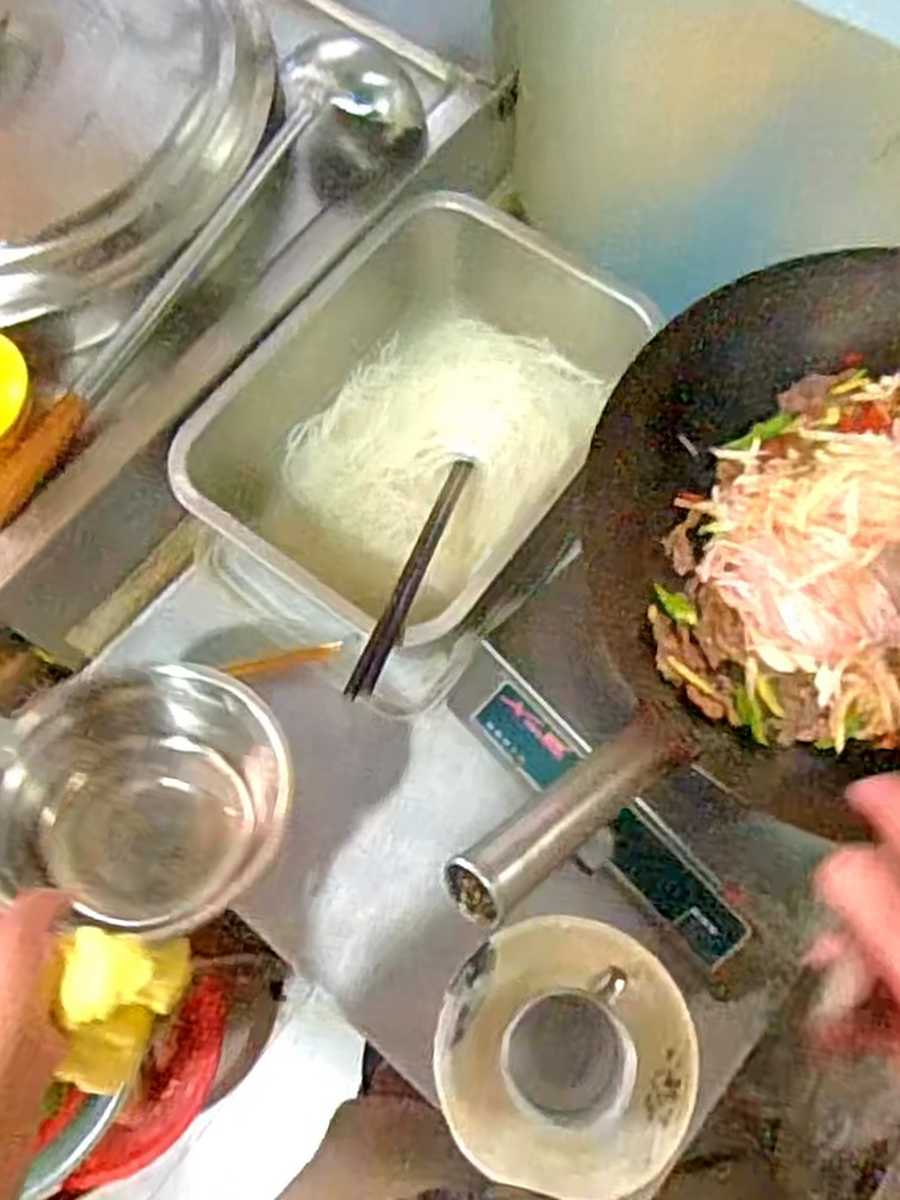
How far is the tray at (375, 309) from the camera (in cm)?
77.2
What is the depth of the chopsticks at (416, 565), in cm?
68.3
